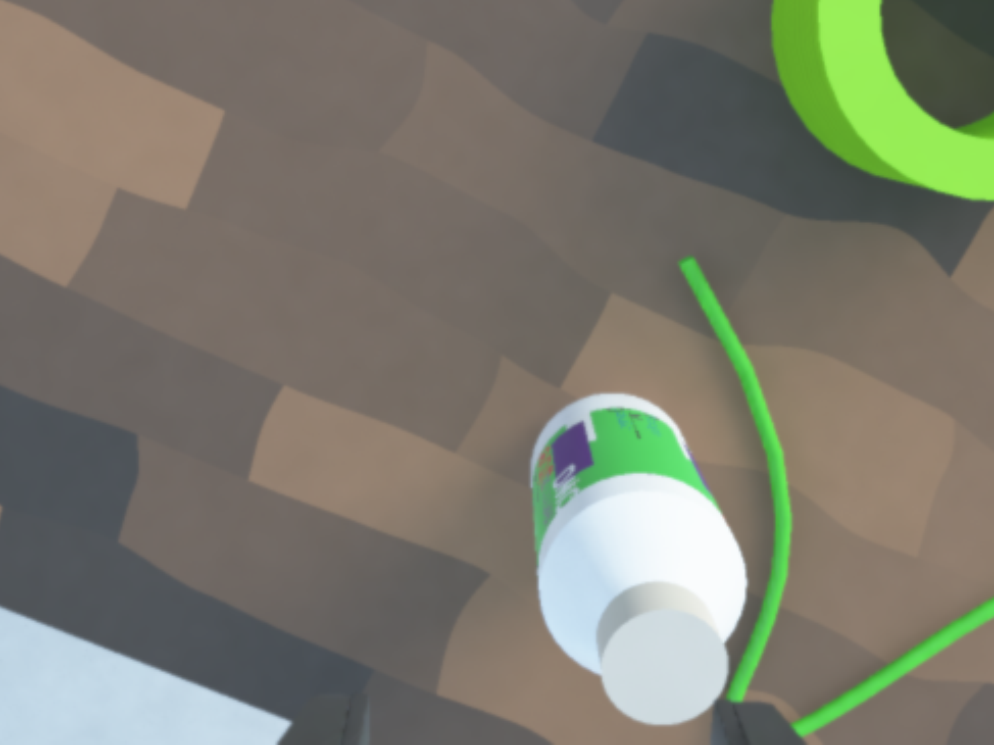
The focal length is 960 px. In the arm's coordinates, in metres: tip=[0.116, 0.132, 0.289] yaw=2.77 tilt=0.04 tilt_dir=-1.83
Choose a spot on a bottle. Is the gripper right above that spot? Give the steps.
Bottle: at (633, 558)
Spot straight below the gripper: (517, 303)
Offset right in the picture ≈ 0.029 m
Offset up in the picture ≈ -0.042 m
Picture right, in the arm's axes = (cos(yaw), sin(yaw)) = (cos(2.77), sin(2.77)) = (-0.932, 0.363)
Picture up, in the arm's axes = (-sin(yaw), cos(yaw)) = (-0.363, -0.932)
Move = offset right × picture right + offset up × picture up = 0.029 × (-0.932, 0.363) + (-0.042) × (-0.363, -0.932) = (-0.012, 0.050) m
Target = tip + move = (0.116, 0.132) + (-0.012, 0.050) = (0.104, 0.182) m
Distance to move = √((-0.012)² + 0.050²) = 0.051 m
Lined up (within 0.02 m)? 0.051 ≥ 0.02, so no
